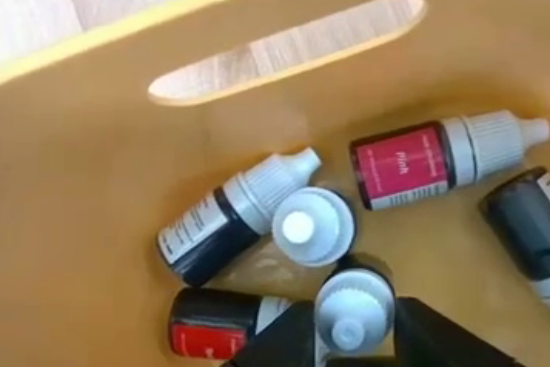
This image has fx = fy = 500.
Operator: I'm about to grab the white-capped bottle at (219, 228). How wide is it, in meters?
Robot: The breadth of the white-capped bottle at (219, 228) is about 0.017 meters.
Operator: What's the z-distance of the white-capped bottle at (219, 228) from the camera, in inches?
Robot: The estimated depth of the white-capped bottle at (219, 228) from the camera is 5.1 inches.
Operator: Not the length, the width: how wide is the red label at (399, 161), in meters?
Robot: A gripper closing on the red label at (399, 161) needs an opening of about 0.014 meters.
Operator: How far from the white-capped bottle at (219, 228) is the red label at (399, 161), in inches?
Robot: The distance separating the red label at (399, 161) and the white-capped bottle at (219, 228) is roughly 1.9 inches.
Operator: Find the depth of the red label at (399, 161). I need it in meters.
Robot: The camera sees the red label at (399, 161) at a depth of 0.122 meters.
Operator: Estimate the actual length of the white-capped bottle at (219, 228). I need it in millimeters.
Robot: From one end to the other, the white-capped bottle at (219, 228) is roughly 49 millimeters.
